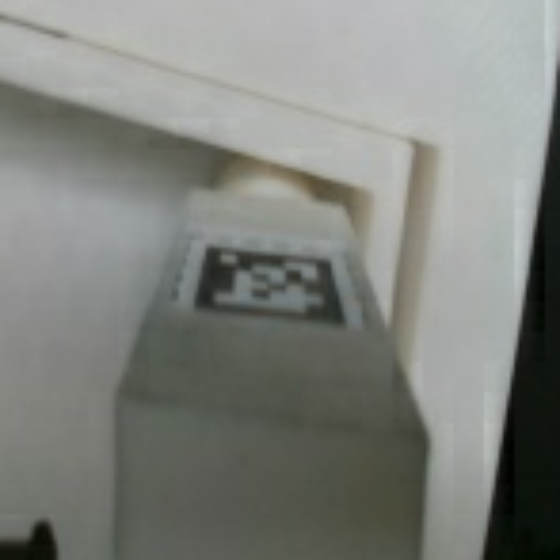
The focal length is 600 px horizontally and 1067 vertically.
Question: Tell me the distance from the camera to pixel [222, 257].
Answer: 9 cm.

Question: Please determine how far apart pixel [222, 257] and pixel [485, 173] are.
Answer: 6 cm.

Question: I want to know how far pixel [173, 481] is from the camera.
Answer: 6 cm.

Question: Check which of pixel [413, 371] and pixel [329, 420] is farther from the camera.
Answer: Pixel [413, 371].

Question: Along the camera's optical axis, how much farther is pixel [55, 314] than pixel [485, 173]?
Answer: 3 cm.

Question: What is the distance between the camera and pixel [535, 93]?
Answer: 12 cm.

